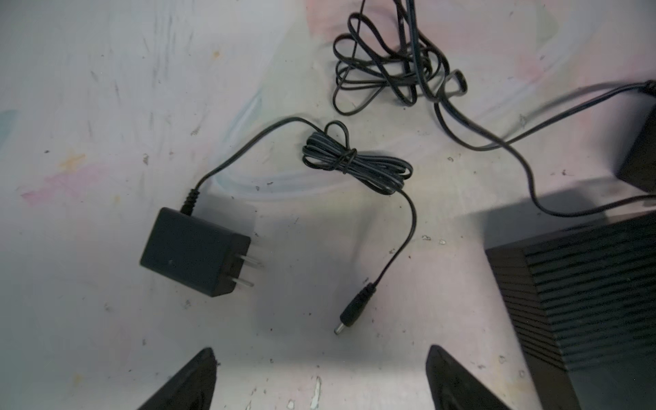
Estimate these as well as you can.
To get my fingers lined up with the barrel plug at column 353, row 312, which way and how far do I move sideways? Roughly 2 cm right for the barrel plug at column 353, row 312.
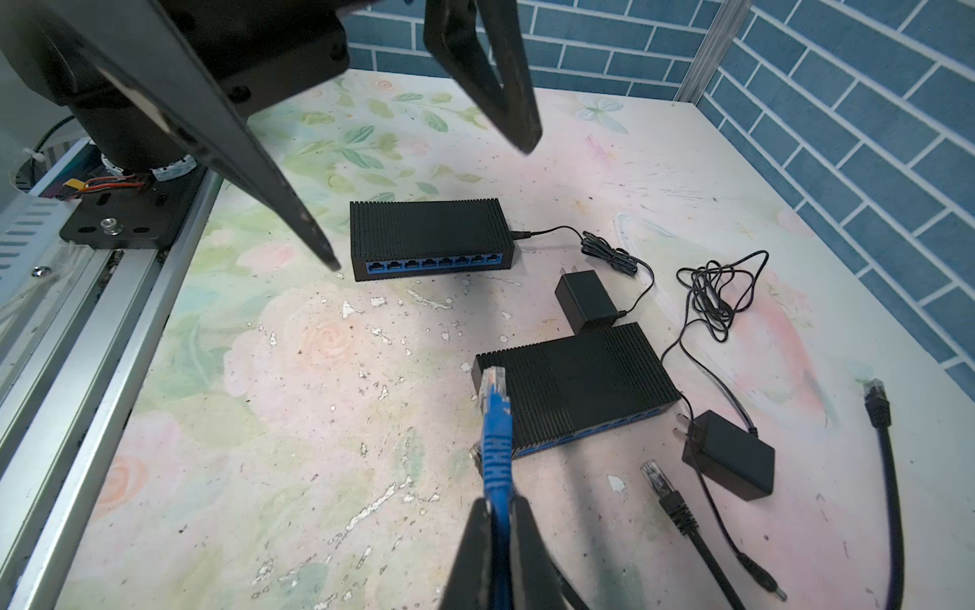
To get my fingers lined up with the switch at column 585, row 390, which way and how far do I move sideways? Roughly 7 cm right for the switch at column 585, row 390.
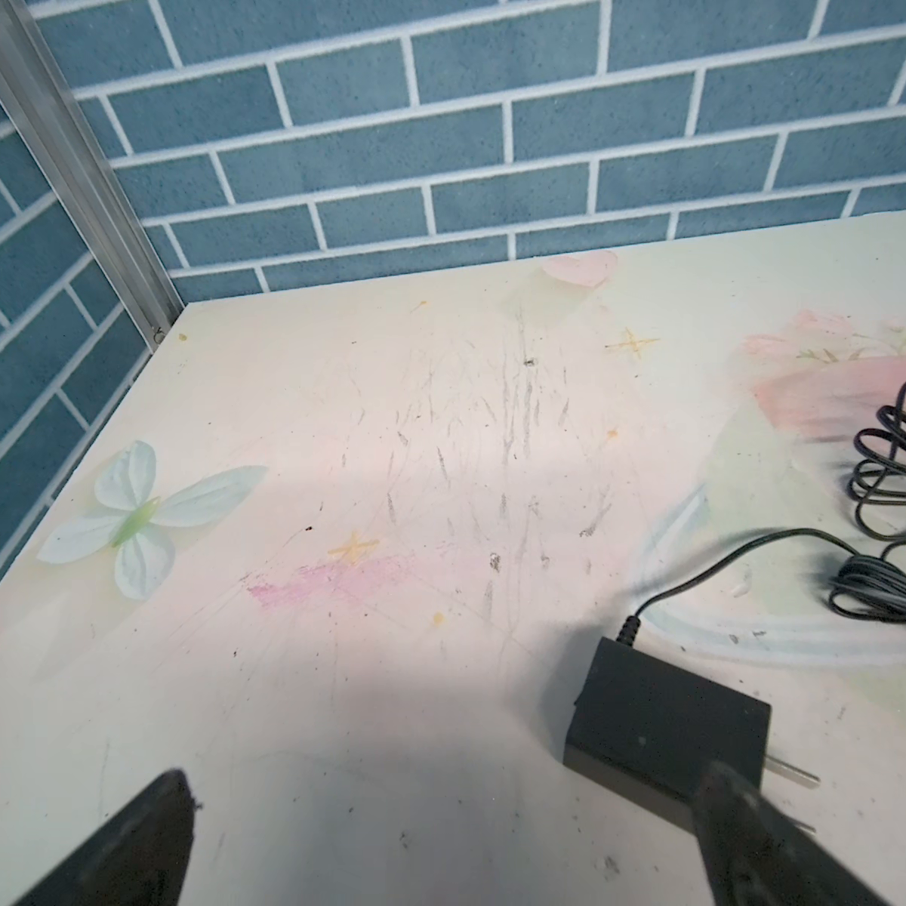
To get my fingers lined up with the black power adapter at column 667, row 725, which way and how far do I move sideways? Roughly 7 cm right for the black power adapter at column 667, row 725.
